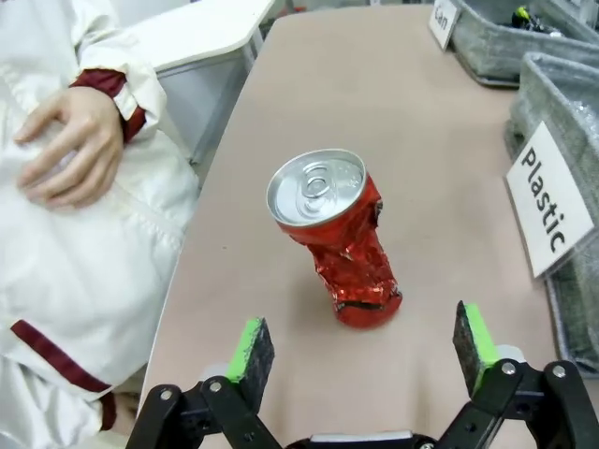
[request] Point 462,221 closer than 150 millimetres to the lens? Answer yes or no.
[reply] no
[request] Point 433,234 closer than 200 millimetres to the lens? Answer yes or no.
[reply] no
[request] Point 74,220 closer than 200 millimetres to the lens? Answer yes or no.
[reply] no
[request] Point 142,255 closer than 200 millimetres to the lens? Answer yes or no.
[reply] no
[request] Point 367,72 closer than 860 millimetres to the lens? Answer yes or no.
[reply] yes
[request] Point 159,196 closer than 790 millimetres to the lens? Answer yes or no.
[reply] yes
